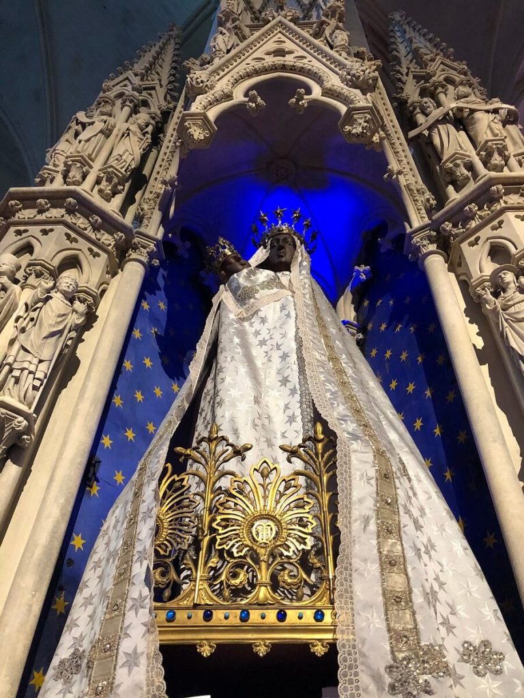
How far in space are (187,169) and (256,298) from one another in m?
2.02

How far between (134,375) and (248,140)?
277 cm

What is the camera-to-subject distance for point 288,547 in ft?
7.77

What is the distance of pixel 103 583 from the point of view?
236 centimetres

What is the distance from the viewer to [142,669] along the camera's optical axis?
75.6 inches

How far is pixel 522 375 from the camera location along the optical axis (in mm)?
2955

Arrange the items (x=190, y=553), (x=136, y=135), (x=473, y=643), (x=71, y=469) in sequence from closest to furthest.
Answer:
(x=473, y=643), (x=190, y=553), (x=71, y=469), (x=136, y=135)

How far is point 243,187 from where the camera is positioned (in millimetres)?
5746

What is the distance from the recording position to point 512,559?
102 inches

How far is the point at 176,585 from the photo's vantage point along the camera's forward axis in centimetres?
271

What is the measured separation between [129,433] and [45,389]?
29.3 inches

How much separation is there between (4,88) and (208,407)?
759cm

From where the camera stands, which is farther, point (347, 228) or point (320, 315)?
point (347, 228)

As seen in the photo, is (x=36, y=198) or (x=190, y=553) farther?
(x=36, y=198)

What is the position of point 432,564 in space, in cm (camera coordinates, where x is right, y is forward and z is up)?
(64, 222, -81)

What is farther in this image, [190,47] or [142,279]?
[190,47]

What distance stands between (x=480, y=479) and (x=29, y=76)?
8.46 metres

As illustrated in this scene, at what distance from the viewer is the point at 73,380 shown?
3.45 m

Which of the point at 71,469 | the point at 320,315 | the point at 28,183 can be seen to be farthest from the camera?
the point at 28,183

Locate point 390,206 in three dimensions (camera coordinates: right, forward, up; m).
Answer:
(1.10, 5.09, 1.22)

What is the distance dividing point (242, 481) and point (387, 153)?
3.38 m

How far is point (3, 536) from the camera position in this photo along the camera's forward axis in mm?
2680

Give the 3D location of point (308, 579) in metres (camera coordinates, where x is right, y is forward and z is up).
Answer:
(0.18, 2.22, -0.86)
